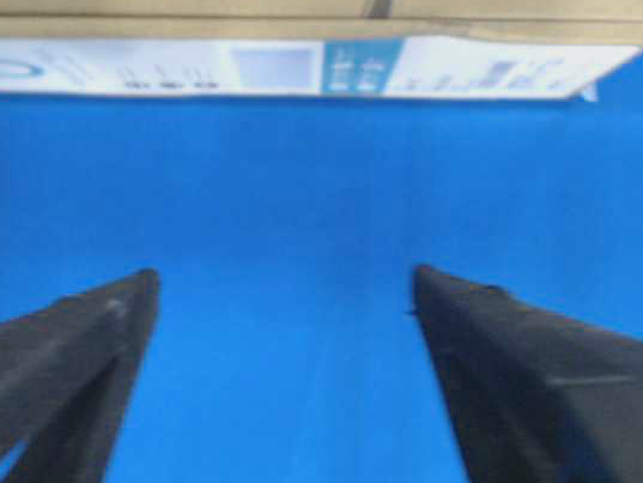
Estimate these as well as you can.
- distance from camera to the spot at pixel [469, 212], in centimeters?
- 24.8 cm.
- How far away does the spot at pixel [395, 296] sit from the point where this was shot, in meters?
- The depth is 0.247 m.
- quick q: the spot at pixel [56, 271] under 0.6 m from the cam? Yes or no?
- Yes.
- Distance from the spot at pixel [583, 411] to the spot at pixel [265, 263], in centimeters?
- Somewhere around 16.5 cm.
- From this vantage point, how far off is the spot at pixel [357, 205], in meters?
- Around 0.248 m.
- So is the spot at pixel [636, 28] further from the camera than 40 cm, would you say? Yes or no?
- No.
